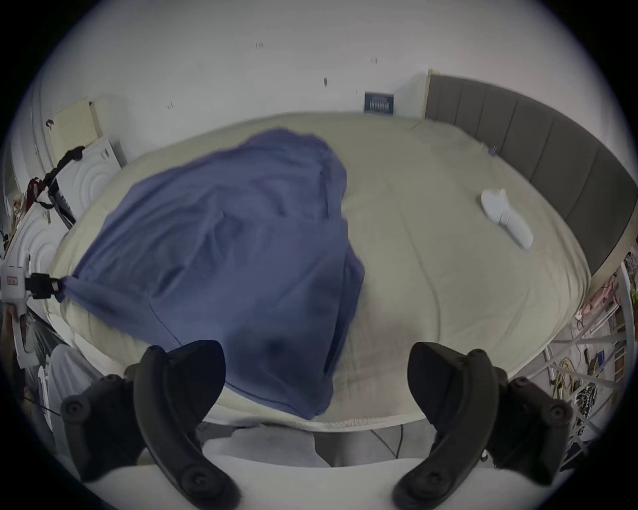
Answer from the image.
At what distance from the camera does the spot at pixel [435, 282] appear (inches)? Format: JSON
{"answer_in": 6.8}
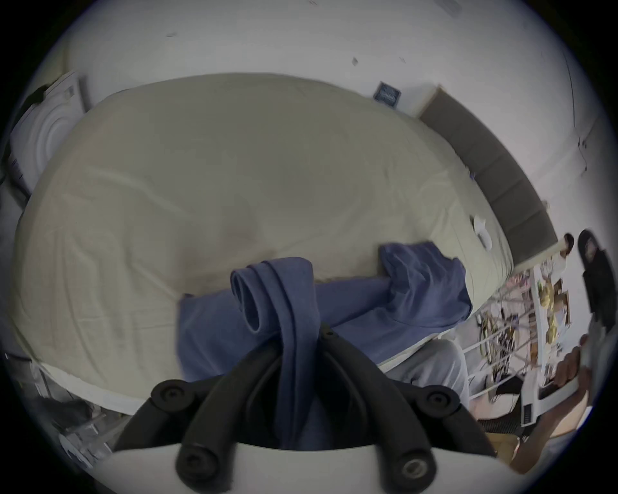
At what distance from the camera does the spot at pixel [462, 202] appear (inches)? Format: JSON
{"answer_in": 19.5}
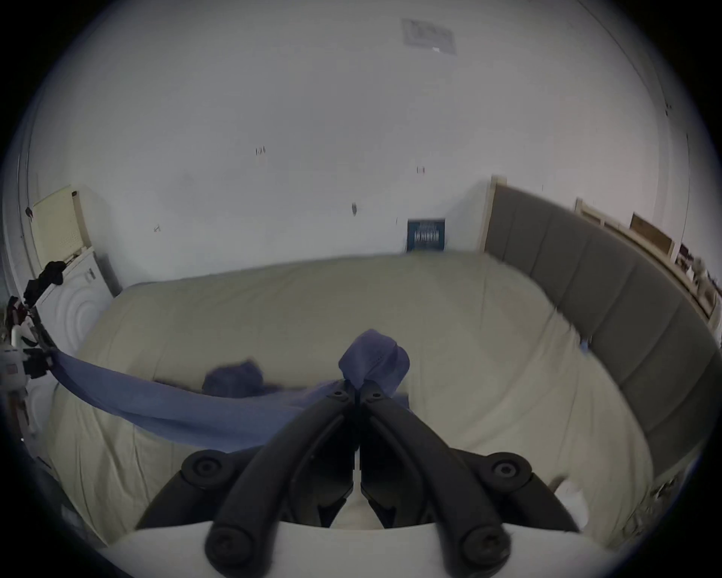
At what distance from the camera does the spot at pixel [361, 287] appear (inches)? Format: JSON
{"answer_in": 25.4}
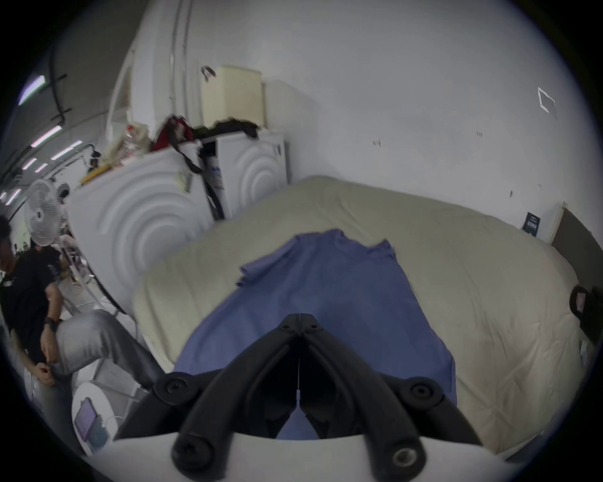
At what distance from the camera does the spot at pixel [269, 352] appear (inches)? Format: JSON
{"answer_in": 2.7}
